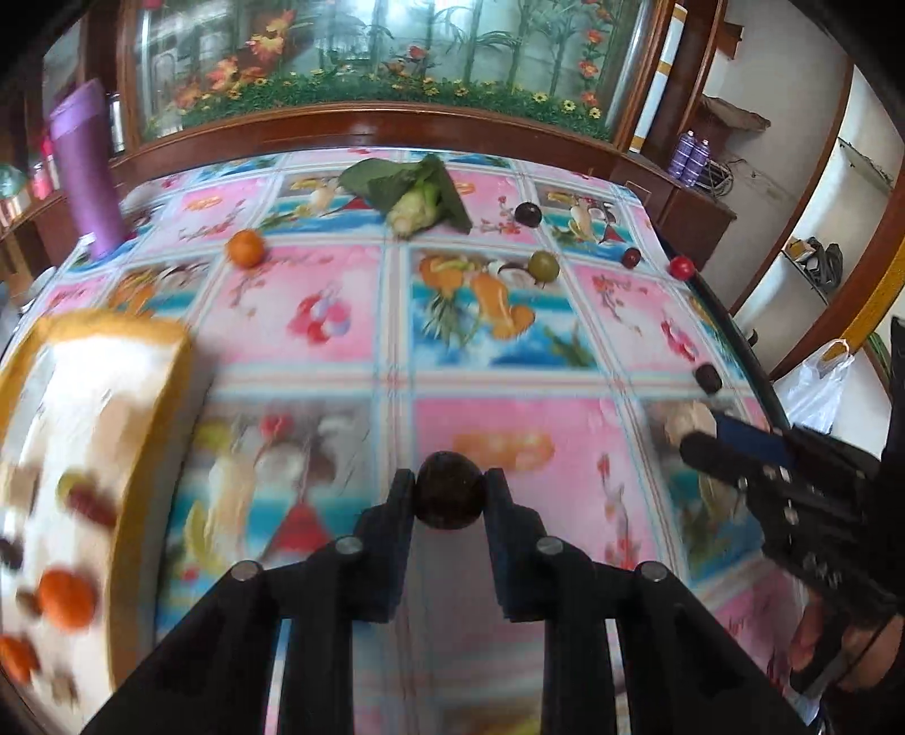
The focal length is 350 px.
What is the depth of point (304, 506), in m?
0.140
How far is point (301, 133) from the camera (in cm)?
80.7
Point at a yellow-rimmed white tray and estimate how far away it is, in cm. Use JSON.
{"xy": [153, 390], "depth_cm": 11.6}
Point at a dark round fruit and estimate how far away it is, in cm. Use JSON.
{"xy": [448, 510], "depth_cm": 11.2}
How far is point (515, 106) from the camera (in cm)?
85.5
